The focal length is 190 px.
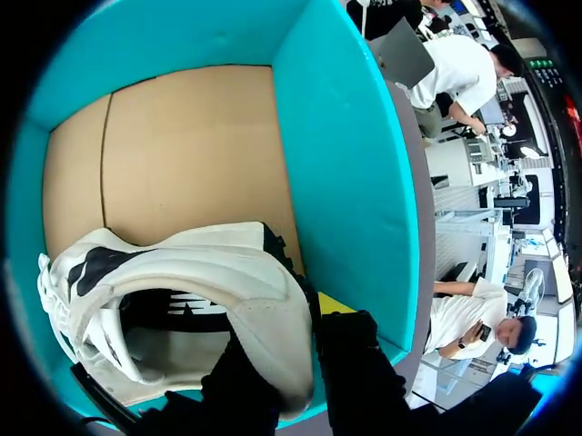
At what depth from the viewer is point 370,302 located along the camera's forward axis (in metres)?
0.117

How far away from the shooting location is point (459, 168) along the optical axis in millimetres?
1296

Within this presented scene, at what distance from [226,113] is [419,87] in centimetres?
92.8

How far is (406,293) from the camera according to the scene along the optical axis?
0.291ft

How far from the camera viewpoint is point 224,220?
0.559 feet

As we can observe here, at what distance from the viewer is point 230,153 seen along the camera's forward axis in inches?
6.67

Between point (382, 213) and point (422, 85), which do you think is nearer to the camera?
point (382, 213)

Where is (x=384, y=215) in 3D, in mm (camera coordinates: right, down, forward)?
(42, -4, 95)

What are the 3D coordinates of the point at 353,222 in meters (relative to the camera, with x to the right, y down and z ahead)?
(0.031, -0.001, 0.120)

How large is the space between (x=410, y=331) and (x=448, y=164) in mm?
1961

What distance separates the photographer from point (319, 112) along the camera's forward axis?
0.123m

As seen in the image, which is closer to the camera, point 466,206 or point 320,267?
point 320,267

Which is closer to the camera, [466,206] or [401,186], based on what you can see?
[401,186]

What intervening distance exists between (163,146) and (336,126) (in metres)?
0.161

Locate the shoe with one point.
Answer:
[183, 290]

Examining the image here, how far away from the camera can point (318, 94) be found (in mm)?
117

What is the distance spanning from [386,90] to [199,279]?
0.126 meters

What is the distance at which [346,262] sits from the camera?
5.30 inches
